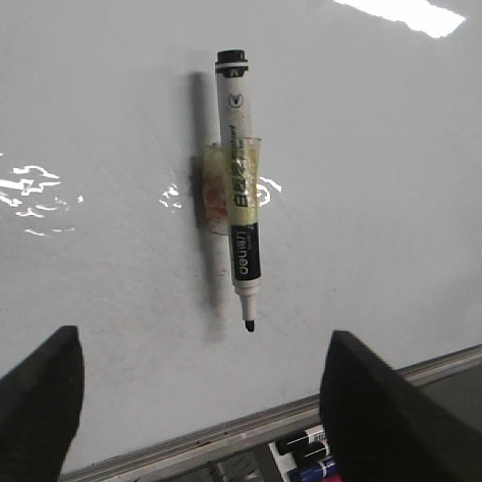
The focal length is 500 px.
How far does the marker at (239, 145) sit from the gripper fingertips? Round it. Distance is 13 cm.
